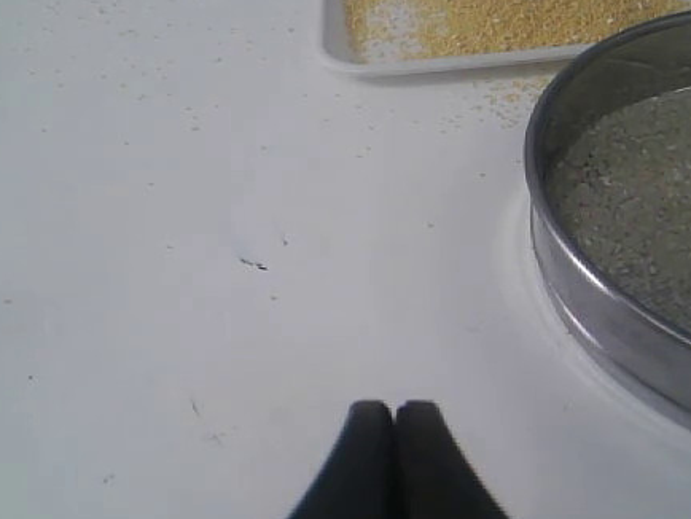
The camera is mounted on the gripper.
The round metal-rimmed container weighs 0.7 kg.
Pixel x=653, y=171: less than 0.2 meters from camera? nope
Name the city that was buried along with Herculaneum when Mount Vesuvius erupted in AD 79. Pompeii was buried along with Herculaneum in the eruption.
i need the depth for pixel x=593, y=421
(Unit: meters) Around 0.252 meters.
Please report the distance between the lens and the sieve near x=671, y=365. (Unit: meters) About 0.230 meters.
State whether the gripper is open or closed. The gripper looks closed, with its two dark fingers together.
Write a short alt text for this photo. Gripper above a white surface with a round metal sieve and a tray of yellow grains
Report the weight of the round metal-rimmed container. The round metal-rimmed container weighs 0.7 kg.
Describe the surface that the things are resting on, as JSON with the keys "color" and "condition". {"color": "white", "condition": "scattered with small specks and dark marks"}
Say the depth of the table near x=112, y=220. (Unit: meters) It's roughly 0.351 meters from the lens.
